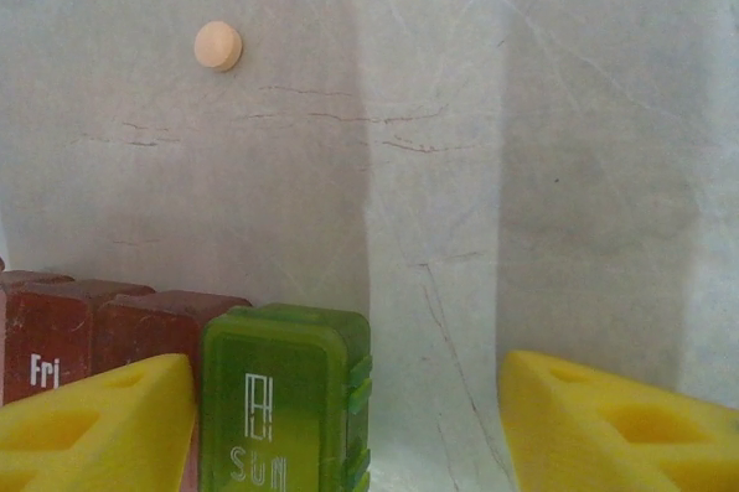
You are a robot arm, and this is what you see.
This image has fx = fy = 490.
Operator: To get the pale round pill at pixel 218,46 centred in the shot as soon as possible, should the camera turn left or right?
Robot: left
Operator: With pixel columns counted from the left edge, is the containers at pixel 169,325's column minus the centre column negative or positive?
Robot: negative
